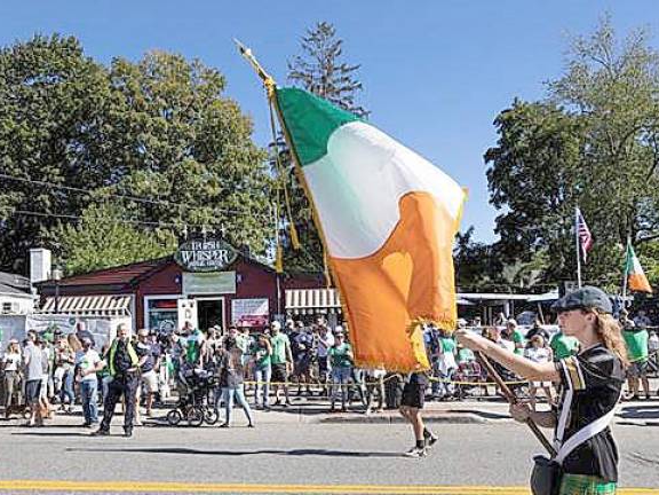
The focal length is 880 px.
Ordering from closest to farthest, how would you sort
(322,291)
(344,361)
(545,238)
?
(344,361) < (322,291) < (545,238)

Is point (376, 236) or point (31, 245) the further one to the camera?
point (31, 245)

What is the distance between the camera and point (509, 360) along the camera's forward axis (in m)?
4.17

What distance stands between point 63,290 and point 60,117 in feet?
70.4

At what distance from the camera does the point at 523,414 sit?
4.39 meters

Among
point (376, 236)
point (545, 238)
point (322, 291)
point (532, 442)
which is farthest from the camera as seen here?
point (545, 238)

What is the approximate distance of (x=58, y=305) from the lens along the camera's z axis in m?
32.3

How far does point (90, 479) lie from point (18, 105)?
46044mm

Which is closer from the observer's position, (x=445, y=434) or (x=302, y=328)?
(x=445, y=434)

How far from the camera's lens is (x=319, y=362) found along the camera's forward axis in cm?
2044

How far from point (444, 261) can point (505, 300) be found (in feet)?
117

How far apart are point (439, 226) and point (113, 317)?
1609 centimetres

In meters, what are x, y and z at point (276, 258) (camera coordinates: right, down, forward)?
(-0.49, 0.10, 8.12)

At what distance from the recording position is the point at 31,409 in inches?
649

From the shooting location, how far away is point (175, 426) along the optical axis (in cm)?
1576

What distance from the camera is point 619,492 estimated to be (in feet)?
28.4

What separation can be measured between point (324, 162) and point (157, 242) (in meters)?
43.9

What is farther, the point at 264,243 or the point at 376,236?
the point at 264,243

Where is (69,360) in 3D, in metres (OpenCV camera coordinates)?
(-5.48, 2.37, 18.56)

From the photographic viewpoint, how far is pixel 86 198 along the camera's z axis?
50.3 m

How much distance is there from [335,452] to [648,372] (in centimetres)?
1222

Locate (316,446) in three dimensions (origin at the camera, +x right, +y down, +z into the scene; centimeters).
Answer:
(-19, 283, 1260)

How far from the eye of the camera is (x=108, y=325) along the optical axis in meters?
20.6
